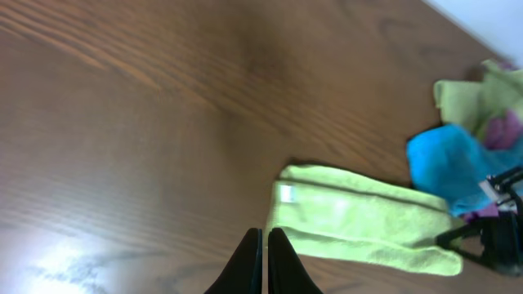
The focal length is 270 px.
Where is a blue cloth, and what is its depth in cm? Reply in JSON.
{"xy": [451, 162], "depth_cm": 47.0}
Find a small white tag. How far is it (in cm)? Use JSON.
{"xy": [286, 188], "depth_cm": 37.3}
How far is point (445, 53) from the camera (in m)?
0.520
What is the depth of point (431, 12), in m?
0.509
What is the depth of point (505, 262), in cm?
31.2
